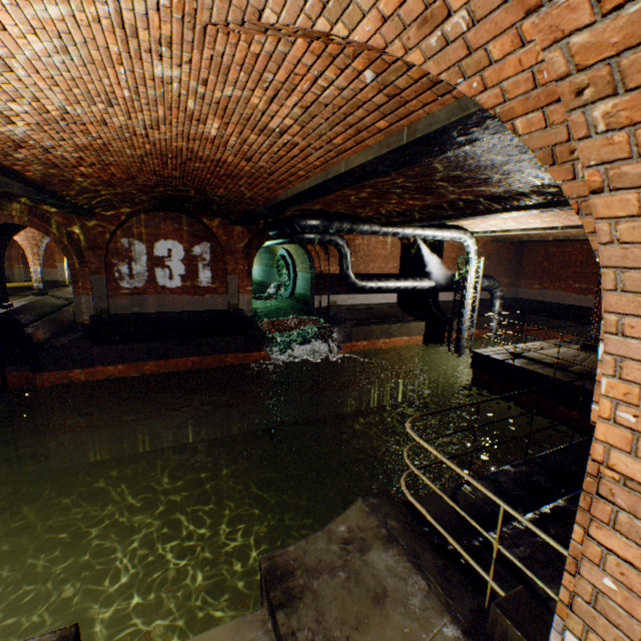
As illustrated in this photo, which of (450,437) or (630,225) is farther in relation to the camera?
(450,437)

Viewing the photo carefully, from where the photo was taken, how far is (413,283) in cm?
1529

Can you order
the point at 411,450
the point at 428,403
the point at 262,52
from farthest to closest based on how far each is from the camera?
the point at 428,403 > the point at 411,450 > the point at 262,52

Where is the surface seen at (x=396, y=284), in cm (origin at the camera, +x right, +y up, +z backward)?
(351, 165, -1487)

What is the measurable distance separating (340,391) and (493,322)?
10.1 m

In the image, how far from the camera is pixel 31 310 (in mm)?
16328

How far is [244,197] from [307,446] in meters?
10.4

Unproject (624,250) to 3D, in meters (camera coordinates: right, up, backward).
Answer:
(0.89, 0.20, -0.94)

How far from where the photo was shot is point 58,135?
4238 mm

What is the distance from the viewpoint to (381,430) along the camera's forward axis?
1526cm

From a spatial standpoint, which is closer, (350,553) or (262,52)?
(262,52)

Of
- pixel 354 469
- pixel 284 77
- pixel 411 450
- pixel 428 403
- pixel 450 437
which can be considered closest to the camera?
pixel 284 77

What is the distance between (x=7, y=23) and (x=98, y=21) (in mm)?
620

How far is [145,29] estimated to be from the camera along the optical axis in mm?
2303

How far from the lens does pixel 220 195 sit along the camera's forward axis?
8180 mm

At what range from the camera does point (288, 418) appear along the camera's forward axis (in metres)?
14.7

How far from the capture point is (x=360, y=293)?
17.3 meters

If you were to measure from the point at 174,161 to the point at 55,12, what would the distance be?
3.70 metres

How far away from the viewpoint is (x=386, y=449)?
14.2m

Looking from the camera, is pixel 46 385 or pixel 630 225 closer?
pixel 630 225

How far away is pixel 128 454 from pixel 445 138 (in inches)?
549

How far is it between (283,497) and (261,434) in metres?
3.03

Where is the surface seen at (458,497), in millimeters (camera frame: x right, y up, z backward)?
(1902, -2441, -4426)
